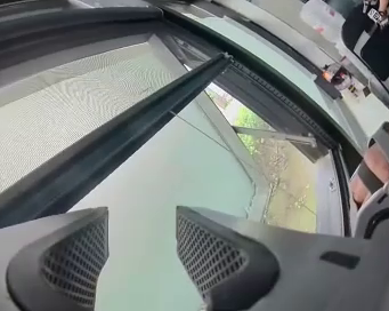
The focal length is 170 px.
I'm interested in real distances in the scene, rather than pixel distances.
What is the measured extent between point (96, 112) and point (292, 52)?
2392mm

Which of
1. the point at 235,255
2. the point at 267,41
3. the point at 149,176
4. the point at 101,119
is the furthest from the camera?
the point at 267,41

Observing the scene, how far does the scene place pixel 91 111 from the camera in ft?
1.087

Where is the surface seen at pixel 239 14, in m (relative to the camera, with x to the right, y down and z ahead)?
(0.894, -2.241, 2.346)

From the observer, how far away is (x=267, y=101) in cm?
56.1

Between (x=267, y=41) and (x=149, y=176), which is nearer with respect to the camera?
(x=149, y=176)

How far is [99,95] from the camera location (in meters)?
0.354

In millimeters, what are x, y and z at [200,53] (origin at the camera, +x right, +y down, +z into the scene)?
(34, -346, 538)

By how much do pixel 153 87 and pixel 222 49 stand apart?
0.869ft

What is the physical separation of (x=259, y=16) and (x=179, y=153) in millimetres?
3011

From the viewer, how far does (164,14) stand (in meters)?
0.493

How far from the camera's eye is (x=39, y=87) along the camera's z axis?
247 mm

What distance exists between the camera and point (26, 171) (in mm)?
214

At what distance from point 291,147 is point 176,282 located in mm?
571

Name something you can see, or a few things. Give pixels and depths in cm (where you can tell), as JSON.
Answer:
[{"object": "bar", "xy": [90, 163]}, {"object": "woven shade fabric", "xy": [31, 133], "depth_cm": 22.9}]

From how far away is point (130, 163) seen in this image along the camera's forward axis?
374 mm

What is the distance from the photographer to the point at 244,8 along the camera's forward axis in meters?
2.259

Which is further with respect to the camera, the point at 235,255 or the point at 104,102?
the point at 104,102
